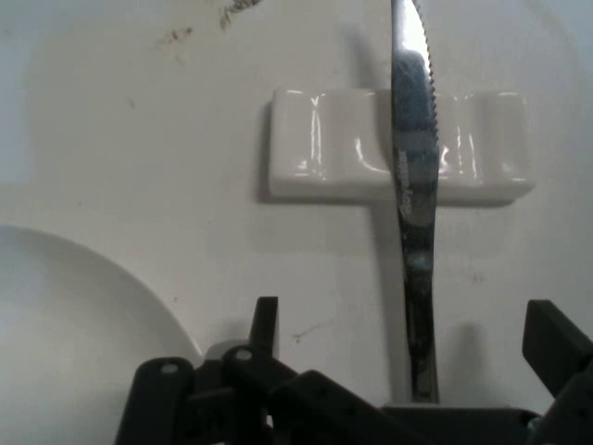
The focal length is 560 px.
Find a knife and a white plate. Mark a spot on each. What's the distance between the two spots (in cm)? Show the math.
Knife: at (412, 92), depth: about 21.7 cm
White plate: at (81, 322), depth: about 21.2 cm
Gap in the image plane: about 15.3 cm
Depth gap = 21.7 - 21.2 = 0.5 cm
Straight-line distance = sqrt(gap in the image plane^2 + depth gap^2) = sqrt(15.3^2 + 0.5^2) = 15.3 cm
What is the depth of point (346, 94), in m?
0.23
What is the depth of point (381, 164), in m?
0.22
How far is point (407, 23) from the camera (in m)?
0.23
